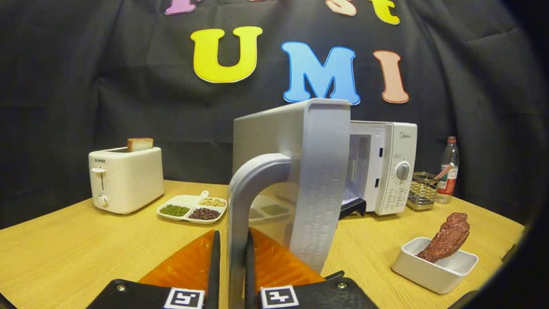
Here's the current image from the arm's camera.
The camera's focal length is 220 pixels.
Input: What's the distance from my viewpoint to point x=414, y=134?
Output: From where the picture was taken, point x=414, y=134 is about 40.8 cm away.
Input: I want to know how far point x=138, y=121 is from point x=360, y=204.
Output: The vector from point x=138, y=121 to point x=360, y=204 has a length of 87.0 cm.
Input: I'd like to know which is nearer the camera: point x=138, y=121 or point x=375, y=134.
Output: For point x=138, y=121 versus point x=375, y=134, closer to the camera is point x=375, y=134.
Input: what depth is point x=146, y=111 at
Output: Relative to the camera, point x=146, y=111 sits at a depth of 78.1 cm.
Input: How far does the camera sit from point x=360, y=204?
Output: Point x=360, y=204 sits 45.8 cm from the camera.
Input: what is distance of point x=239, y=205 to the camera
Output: Point x=239, y=205 sits 12.0 cm from the camera.
